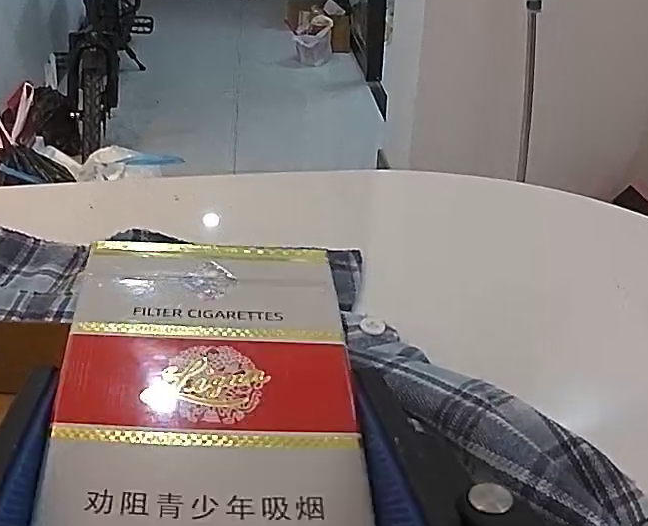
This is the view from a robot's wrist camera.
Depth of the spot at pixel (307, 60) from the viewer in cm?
264
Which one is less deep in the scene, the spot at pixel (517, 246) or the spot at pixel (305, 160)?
spot at pixel (517, 246)
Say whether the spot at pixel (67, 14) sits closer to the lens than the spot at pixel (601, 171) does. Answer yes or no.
No.
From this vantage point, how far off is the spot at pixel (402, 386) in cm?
24
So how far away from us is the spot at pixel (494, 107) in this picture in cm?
144
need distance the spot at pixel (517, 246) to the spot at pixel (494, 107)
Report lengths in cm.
117
